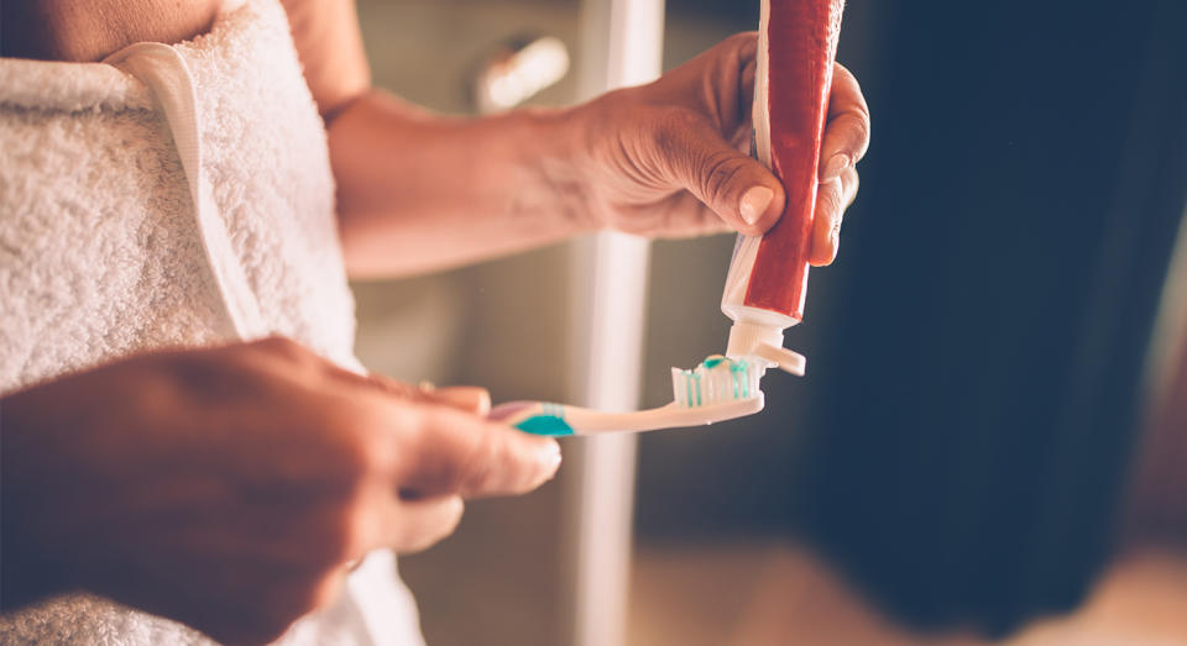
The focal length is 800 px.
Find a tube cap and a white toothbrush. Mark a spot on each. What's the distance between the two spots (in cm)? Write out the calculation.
Tube cap: pixel (764, 346), depth ≈ 26.8 cm
White toothbrush: pixel (688, 406), depth ≈ 28.1 cm
Offset in the image plane ≈ 3.2 cm
Depth offset = 28.1 − 26.8 = 1.3 cm
Straight-line distance = √(offset in the image plane² + depth offset²) = √(3.2² + 1.3²) = 3.5 cm
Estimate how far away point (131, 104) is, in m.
0.248
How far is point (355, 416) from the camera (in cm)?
19.7
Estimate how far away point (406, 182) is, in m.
0.383
